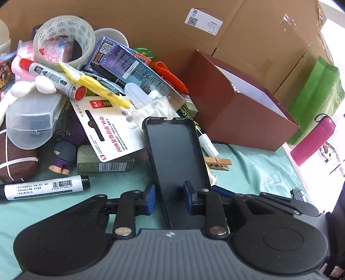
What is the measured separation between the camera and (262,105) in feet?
0.720

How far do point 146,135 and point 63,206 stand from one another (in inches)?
4.15

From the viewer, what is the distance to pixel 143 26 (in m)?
0.235

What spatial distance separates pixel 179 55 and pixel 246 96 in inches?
7.25

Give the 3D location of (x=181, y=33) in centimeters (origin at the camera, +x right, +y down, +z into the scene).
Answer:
(2.3, -22.7, 26.1)

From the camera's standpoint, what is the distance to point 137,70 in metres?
0.200

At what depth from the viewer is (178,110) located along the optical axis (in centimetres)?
26.1

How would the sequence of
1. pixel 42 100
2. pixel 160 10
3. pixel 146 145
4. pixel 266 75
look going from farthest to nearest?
1. pixel 266 75
2. pixel 160 10
3. pixel 146 145
4. pixel 42 100

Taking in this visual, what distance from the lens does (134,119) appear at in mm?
163

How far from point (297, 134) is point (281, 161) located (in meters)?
0.189

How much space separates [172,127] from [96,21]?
249mm

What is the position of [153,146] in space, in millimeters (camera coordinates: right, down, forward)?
(-15, 0, 145)

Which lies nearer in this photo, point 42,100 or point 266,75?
point 42,100

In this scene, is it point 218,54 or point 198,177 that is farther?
point 218,54

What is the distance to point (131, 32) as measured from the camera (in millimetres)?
238

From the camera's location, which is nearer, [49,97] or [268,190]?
[49,97]

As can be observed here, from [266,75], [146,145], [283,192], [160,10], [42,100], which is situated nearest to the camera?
[42,100]

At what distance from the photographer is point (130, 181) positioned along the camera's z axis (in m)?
0.167

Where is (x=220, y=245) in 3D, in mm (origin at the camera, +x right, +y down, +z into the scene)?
(19, 38, 50)

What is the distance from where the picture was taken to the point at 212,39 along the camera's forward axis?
284mm

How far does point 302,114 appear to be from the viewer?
0.412 meters

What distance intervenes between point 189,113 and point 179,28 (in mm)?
177

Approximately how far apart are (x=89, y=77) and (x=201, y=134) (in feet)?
0.618
